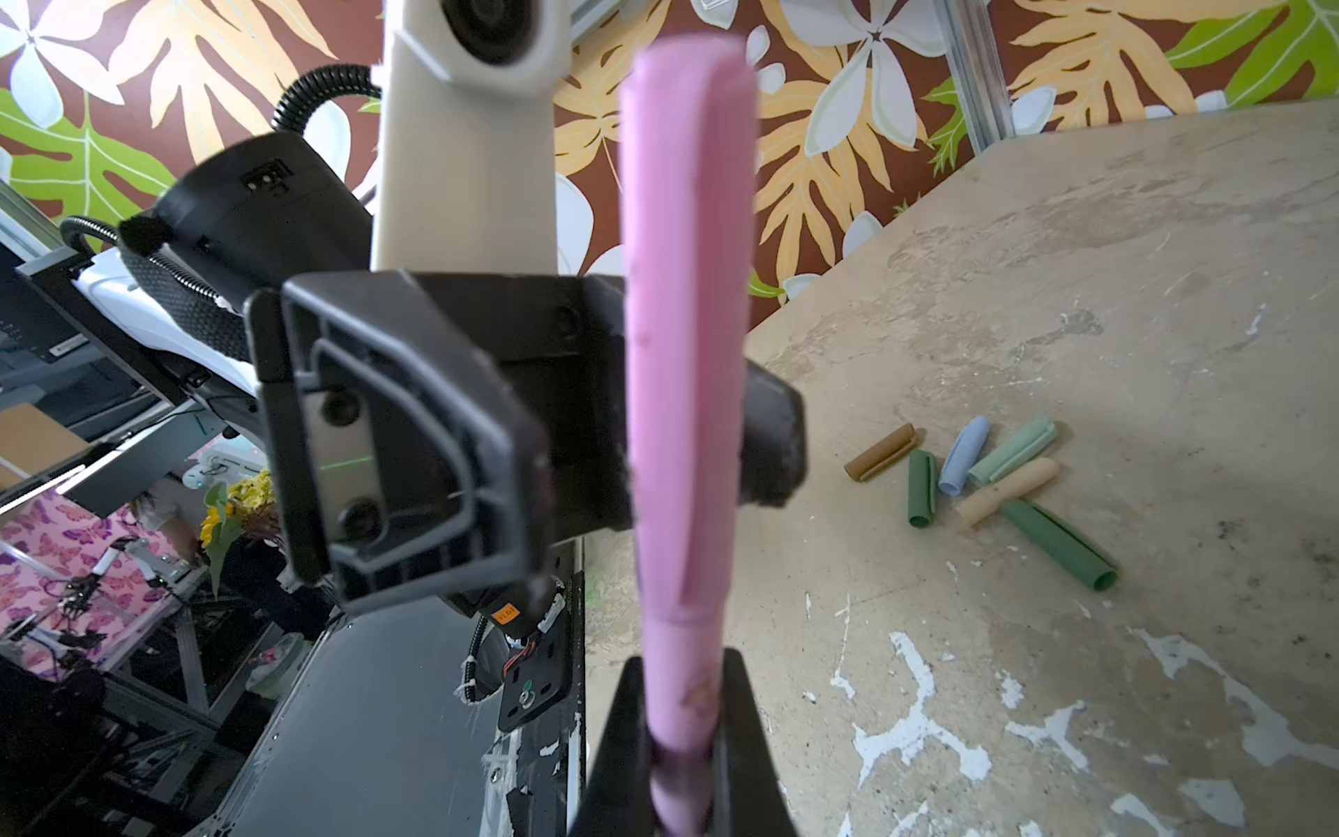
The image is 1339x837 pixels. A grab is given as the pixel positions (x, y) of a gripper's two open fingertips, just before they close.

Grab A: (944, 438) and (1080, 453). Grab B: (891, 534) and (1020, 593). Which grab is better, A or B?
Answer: A

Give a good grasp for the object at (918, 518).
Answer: [[905, 499], [1073, 471]]

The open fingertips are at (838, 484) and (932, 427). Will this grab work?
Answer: Yes

